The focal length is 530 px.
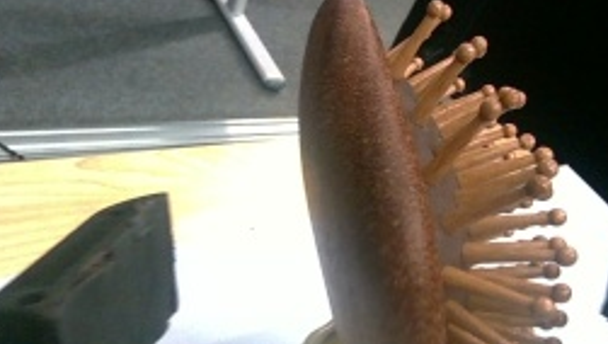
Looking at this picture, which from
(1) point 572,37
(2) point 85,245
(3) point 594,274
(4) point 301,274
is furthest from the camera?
(1) point 572,37

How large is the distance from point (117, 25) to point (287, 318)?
143.1cm

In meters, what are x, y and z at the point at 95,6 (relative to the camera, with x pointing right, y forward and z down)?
(-0.590, 1.580, -0.472)

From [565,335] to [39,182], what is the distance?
1.242 feet

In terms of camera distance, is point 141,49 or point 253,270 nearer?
point 253,270

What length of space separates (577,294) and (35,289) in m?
0.442

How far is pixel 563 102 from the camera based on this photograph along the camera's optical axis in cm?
119.4

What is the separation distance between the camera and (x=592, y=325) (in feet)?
1.279

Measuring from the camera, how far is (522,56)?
1331 millimetres

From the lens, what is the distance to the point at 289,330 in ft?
0.980

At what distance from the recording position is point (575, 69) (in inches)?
46.26

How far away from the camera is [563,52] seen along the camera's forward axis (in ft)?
3.969

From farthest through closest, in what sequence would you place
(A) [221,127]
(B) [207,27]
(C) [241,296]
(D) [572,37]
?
(B) [207,27], (A) [221,127], (D) [572,37], (C) [241,296]

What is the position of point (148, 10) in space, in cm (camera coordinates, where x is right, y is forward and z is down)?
(-46.0, 165.0, -48.1)

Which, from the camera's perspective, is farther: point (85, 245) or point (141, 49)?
point (141, 49)

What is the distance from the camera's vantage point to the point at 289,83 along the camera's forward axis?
1.624 m

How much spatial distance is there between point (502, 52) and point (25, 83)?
46.68 inches

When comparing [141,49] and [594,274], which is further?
[141,49]

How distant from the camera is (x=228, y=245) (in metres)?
0.329

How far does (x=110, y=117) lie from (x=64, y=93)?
0.400ft

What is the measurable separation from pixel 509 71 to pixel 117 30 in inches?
42.52

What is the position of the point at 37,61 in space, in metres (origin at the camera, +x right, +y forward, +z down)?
(-0.642, 1.343, -0.265)

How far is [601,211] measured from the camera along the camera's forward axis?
1.708 ft
